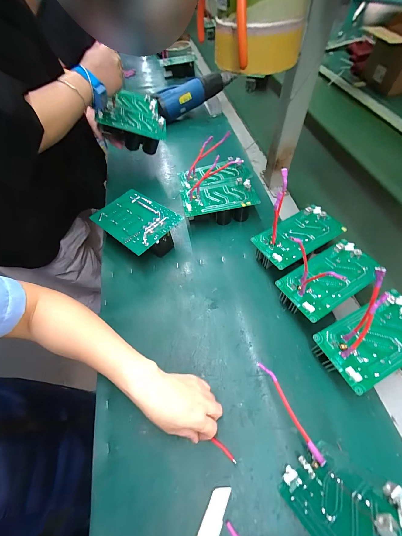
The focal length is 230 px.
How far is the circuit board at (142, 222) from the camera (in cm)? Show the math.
Endpoints: (90, 217), (183, 218)
Real size ≈ 19.1 cm
Size in the image = √((183 - 90)² + (218 - 217)²) = 93 px
Depth = focal length × real size / size in the image = 230 × 19.1 / 93 = 47.2 cm
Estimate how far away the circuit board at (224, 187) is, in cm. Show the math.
Endpoints: (182, 205), (252, 183)
Real size ≈ 16.7 cm
Size in the image = √((252 - 182)² + (205 - 183)²) = 73 px
Depth = focal length × real size / size in the image = 230 × 16.7 / 73 = 52.6 cm
